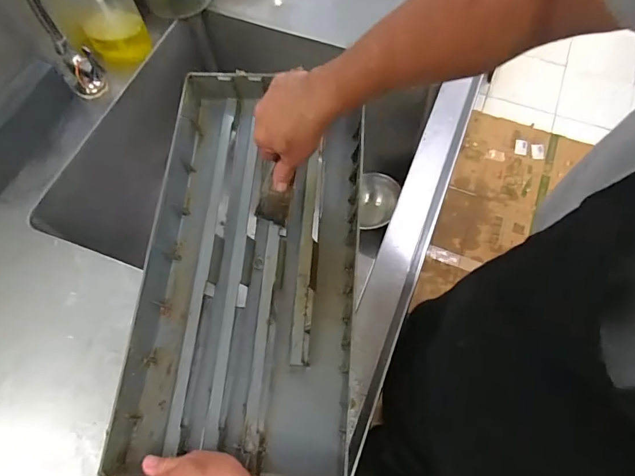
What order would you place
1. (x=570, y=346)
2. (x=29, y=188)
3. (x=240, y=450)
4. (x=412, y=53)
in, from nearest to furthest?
(x=412, y=53), (x=240, y=450), (x=570, y=346), (x=29, y=188)

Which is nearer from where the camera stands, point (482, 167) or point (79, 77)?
point (79, 77)

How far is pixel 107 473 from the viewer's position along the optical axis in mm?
436

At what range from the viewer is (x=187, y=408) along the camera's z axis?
1.649 ft

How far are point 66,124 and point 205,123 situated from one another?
0.26 metres

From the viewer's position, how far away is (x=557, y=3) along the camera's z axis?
301 mm

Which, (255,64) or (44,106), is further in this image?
(255,64)

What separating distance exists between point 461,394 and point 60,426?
0.52 m

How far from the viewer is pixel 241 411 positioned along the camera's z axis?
0.49 metres

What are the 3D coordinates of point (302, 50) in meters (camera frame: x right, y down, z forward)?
(-0.026, -0.359, 0.809)

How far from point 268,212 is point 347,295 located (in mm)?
154

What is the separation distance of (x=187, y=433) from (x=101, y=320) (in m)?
0.20

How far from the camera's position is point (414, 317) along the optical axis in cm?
62.7

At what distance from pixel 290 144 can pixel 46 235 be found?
40.6cm

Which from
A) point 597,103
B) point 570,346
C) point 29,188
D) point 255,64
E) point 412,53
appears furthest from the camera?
point 597,103

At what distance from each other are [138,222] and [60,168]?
210 millimetres

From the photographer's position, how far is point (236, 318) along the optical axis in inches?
21.61

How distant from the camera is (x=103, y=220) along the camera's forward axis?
835 mm

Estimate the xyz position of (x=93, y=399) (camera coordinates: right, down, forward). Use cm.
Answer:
(-28.4, 20.7, 52.1)

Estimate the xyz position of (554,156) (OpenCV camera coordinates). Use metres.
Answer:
(0.958, -0.326, 1.619)

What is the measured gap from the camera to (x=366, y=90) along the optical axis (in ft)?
1.36

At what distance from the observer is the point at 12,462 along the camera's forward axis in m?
0.49

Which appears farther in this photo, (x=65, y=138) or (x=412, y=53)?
(x=65, y=138)
